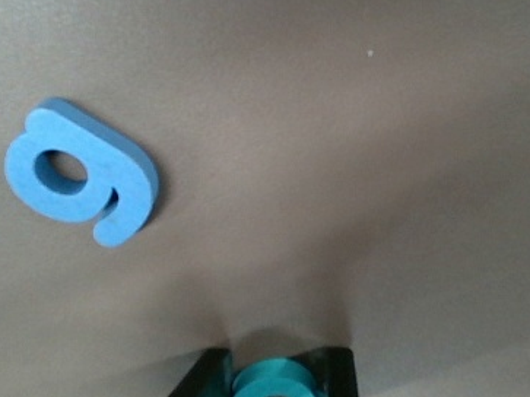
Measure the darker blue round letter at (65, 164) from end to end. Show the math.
Physical size: about 3.2 cm
Opposite edges: (18, 136), (149, 214)
Apparent size = sqrt((149 - 18)^2 + (214 - 136)^2) = 152 px
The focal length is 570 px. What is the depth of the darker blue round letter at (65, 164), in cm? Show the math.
Distance = focal length * physical size / apparent size = 570 * 3.2 / 152 = 12.0 cm
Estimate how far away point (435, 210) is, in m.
0.14
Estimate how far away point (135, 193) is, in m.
0.13
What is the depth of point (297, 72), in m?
0.13
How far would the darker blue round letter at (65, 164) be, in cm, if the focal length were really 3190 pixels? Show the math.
Distance = focal length * physical size / apparent size = 3190 * 3.2 / 152 = 67.2 cm
